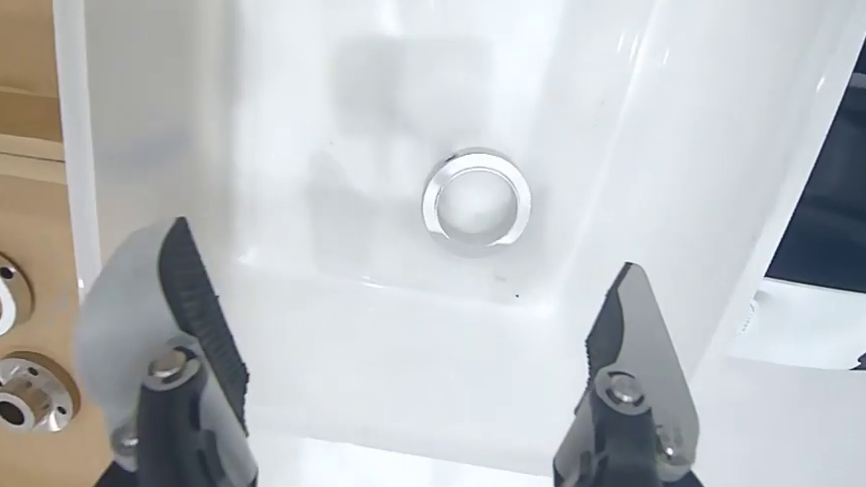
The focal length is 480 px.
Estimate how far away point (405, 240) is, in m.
0.237
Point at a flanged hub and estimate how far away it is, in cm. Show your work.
Position in the image: (26, 397)
Edge pixels: (33, 353), (33, 431)
Size in pixels = 431 - 353 = 78 px
Physical size ≈ 4.6 cm
Distance from the camera = focal length · physical size / size in pixels = 480 · 4.6 / 78 = 28.3 cm
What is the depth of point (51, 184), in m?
0.235
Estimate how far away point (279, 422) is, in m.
0.165
